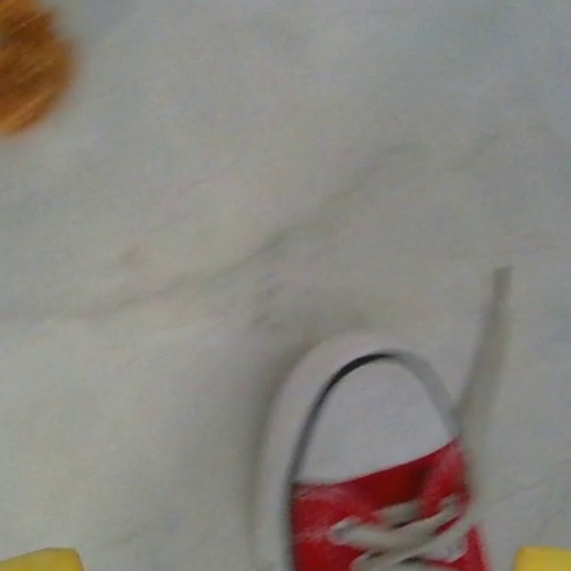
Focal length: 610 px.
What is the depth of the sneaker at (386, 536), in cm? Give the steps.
Physical span: about 8.6 cm
Edge pixels: (261, 562), (471, 519)
Span in the image = sqrt((471 - 261)^2 + (562 - 519)^2) = 214 px
Distance from the camera = focal length * physical span / span in the image = 610 * 8.6 / 214 = 24.5 cm
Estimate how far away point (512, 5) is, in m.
0.33
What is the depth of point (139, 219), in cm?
24.9
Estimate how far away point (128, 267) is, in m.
0.24
